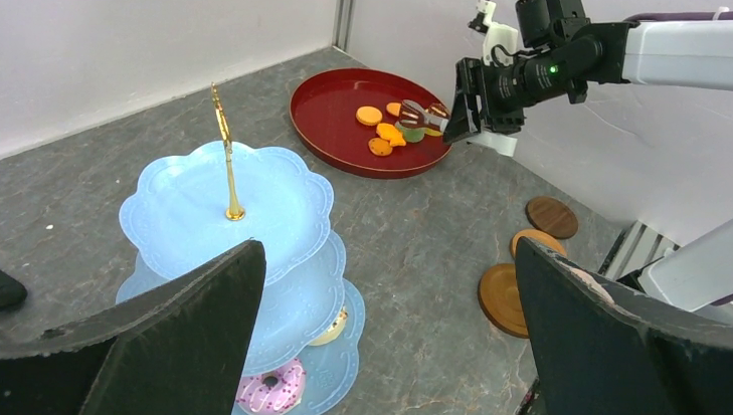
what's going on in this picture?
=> a robot arm is reaching over a red tray of small colorful items, with a blue tiered stand and some round wooden pieces on a gray surface nearby.
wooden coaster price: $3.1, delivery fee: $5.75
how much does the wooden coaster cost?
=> $3.1
If I drew a straight line from the pink donut located at x=269, y=391 to the point at x=569, y=2, how long would it be in inches?
=> Approx. 20.3 inches.
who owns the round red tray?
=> can't tell from the photo
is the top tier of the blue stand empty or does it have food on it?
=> it's empty, apart from the gold rod in the middle.
From the point at x=65, y=191, how far is the cake stand located at x=262, y=204 in inches?
=> Approx. 15.1 inches.
